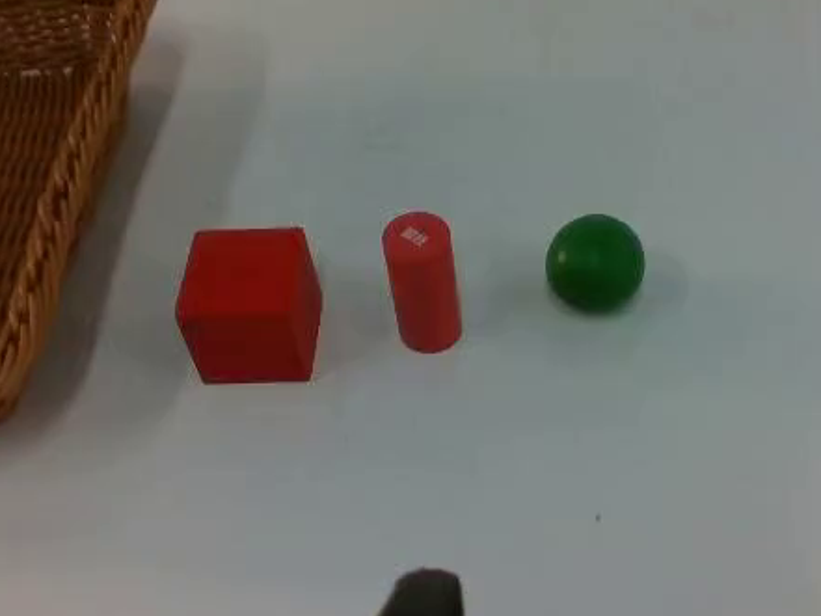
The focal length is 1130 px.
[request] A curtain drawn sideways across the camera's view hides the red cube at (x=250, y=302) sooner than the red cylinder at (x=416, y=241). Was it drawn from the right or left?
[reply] left
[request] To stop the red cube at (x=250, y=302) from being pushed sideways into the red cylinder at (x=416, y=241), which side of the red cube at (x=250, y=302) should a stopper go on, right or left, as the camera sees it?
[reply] right
